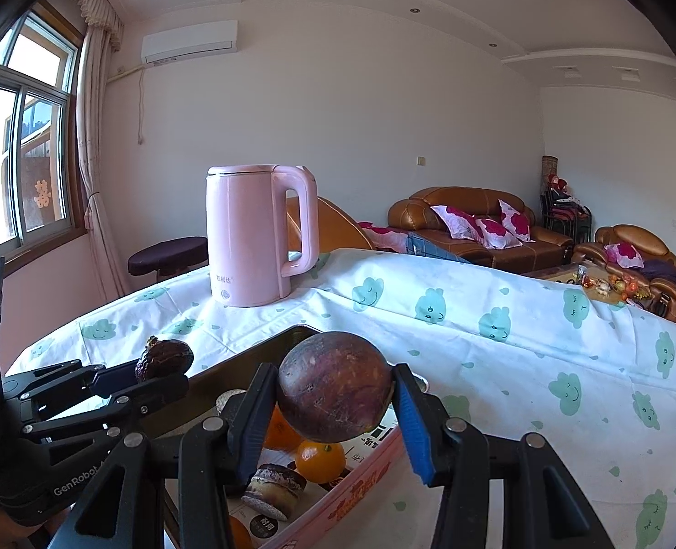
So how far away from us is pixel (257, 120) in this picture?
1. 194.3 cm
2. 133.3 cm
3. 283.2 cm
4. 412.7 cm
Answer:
1.
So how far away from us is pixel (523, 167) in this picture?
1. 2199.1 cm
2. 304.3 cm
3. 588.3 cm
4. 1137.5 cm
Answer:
2.
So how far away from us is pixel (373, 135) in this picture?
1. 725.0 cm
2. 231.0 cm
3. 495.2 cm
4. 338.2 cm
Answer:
2.
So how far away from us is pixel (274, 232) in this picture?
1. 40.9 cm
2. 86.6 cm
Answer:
1.
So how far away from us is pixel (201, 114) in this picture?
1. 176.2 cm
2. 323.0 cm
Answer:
1.
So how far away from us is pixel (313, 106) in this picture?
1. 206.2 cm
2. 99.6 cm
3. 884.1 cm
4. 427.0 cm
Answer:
1.
